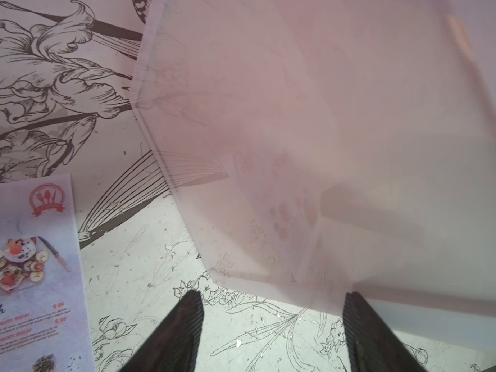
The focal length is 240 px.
Which one, up or down in the camera frame, makes the tool point straight at the pale Special Menu? Answer: Down
How far forward is the pale Special Menu, measured from the fingertips along where the gripper points? Answer: 0.042 metres
In the left-right direction, how far is the pale Special Menu from the fingers? Answer: Left: 0.177 metres
